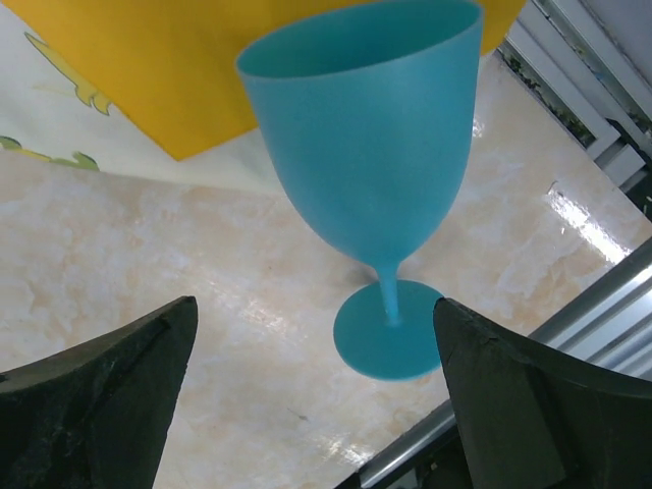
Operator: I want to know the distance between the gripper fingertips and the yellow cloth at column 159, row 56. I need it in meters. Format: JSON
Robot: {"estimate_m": 0.126}
